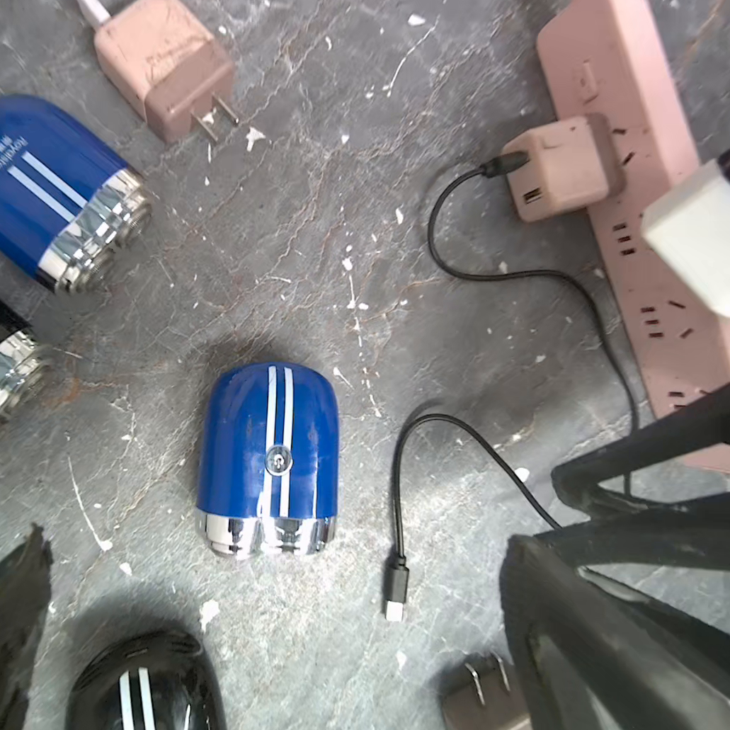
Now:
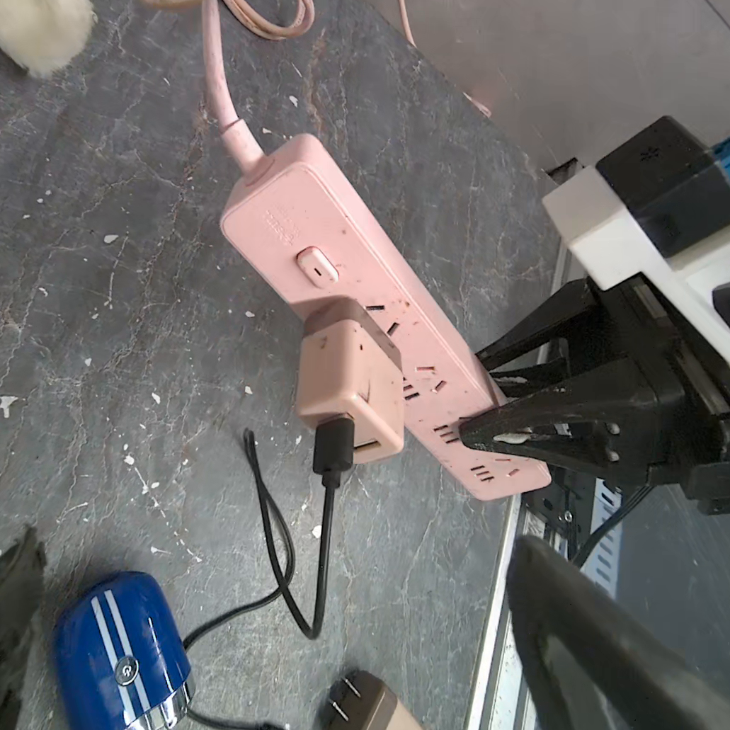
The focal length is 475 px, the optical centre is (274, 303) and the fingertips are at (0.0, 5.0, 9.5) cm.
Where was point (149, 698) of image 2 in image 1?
[289, 505]
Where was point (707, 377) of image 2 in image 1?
out of view
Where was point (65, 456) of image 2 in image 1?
[287, 221]
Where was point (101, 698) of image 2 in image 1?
[244, 469]
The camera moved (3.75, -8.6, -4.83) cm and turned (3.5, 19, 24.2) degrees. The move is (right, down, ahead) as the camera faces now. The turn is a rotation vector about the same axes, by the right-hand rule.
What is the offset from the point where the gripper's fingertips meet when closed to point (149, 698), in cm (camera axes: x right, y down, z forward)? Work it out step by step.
Match in image 1: (289, 505)
Lens distortion: small, but non-square pixels can throw off triangulation
Depth ≈ 21.9 cm
Right of the camera ≈ -5.8 cm
Down from the camera ≈ 17.1 cm
Offset = (right, down, depth) − fingertips = (-5.8, 17.1, 21.9) − (0.0, 5.0, 9.5) = (-5.8, 12.1, 12.4) cm
Is that point where the fingertips would close? no
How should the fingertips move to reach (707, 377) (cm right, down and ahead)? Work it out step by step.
Match in image 1: out of view, so can't triangulate
Depth ≈ 17.9 cm
Right of the camera ≈ 16.4 cm
Down from the camera ≈ 2.6 cm
Offset = (right, down, depth) − fingertips = (16.4, 2.6, 17.9) − (0.0, 5.0, 9.5) = (16.4, -2.4, 8.4) cm
Is that point where the fingertips would close? no
